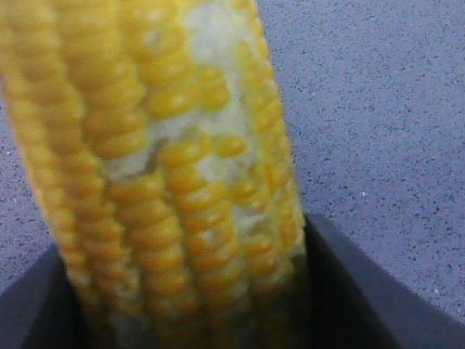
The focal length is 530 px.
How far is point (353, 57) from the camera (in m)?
0.487
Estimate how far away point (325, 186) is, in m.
0.420
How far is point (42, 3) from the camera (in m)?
0.073
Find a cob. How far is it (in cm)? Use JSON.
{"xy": [123, 27], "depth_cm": 7.4}
